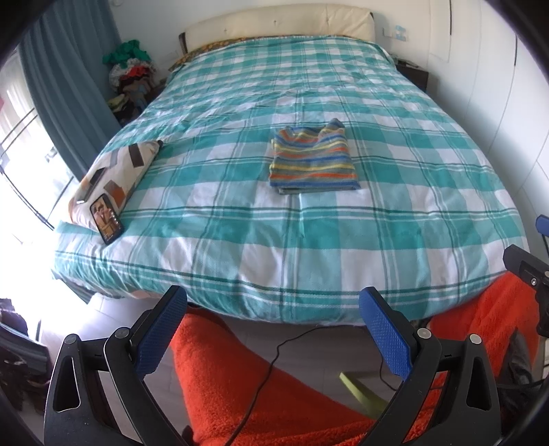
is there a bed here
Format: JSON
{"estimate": true}
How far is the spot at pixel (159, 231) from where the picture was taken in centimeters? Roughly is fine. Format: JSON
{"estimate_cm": 43}
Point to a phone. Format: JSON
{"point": [106, 219]}
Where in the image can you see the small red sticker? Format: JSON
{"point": null}
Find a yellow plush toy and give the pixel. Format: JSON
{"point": null}
